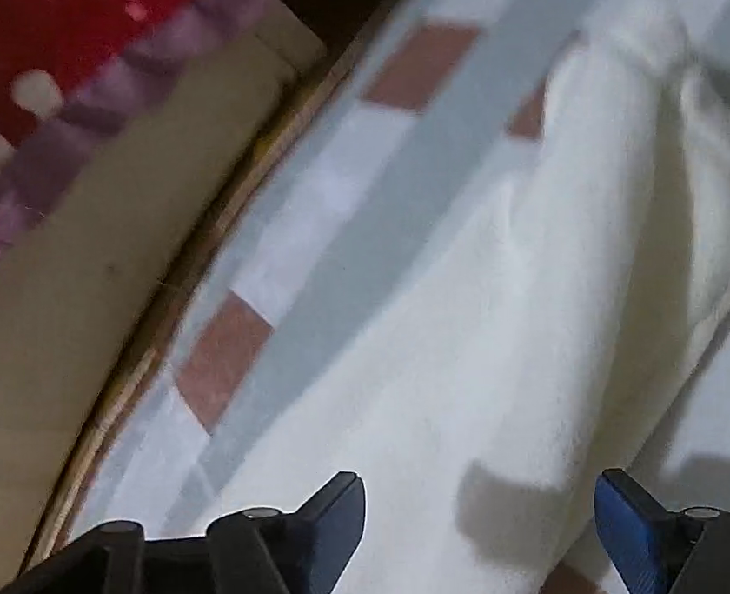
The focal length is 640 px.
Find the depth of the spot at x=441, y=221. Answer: approx. 11.3 in
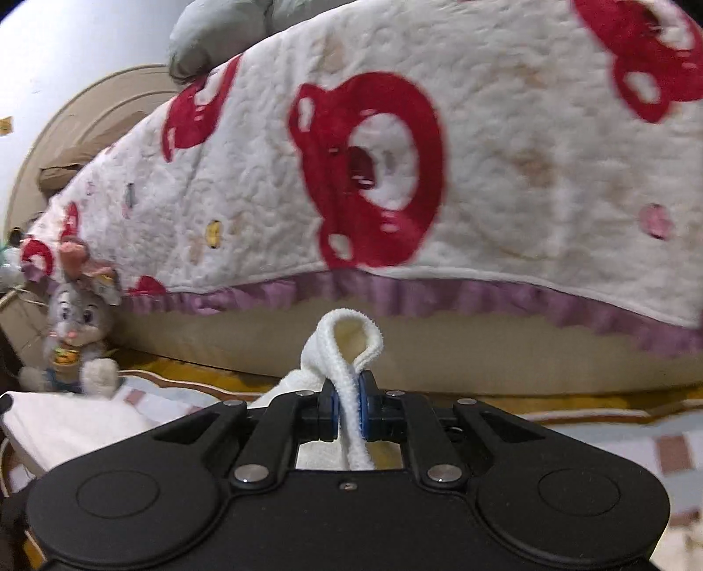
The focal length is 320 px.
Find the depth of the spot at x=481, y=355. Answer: approx. 16.0 in
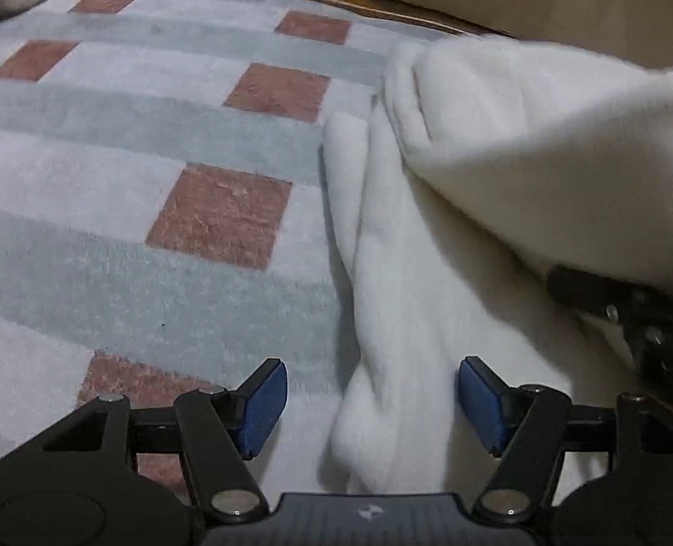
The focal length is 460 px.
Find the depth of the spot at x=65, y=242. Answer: approx. 8.7 in
